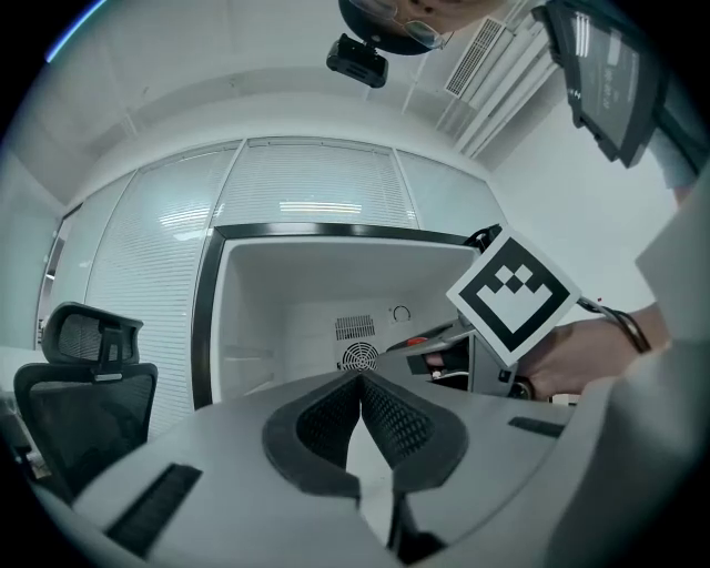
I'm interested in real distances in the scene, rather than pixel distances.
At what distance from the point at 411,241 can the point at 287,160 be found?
3.573ft

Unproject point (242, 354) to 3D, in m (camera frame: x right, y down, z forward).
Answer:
(-0.129, 0.079, 0.159)

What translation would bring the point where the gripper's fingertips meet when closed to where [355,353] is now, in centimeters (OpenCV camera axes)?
(-1.2, 9.6, 23.9)

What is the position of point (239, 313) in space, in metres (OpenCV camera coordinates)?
(-0.133, 0.032, 0.165)

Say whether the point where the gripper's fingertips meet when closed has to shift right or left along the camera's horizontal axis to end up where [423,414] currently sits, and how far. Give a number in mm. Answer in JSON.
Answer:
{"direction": "right", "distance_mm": 18}

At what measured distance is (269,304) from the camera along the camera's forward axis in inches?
10.35

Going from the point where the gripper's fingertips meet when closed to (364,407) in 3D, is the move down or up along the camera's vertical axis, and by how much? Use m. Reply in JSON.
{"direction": "down", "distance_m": 0.027}

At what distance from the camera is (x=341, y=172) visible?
909 mm

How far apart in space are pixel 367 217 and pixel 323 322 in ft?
2.160

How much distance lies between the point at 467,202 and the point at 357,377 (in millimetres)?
1497

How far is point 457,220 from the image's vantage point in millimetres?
994

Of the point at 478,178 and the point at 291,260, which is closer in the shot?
the point at 291,260

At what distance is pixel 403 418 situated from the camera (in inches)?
2.48

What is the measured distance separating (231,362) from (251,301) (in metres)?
0.085

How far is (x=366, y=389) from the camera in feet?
0.308

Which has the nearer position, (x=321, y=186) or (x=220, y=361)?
(x=220, y=361)

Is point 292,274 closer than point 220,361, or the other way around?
point 220,361

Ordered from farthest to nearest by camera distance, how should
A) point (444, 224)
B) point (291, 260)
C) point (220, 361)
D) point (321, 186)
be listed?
point (444, 224), point (321, 186), point (291, 260), point (220, 361)

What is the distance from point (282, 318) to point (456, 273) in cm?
36.2

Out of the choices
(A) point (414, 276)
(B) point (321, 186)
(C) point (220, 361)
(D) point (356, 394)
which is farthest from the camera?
(B) point (321, 186)

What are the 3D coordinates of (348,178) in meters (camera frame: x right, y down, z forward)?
(-0.050, -0.641, 0.905)

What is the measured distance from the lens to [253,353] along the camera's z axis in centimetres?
19.1

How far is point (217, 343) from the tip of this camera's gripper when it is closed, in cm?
13.5

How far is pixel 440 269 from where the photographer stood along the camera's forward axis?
28.8cm

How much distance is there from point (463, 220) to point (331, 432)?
51.62 inches

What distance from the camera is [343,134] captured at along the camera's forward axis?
1.017 metres

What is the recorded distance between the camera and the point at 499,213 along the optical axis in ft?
3.917
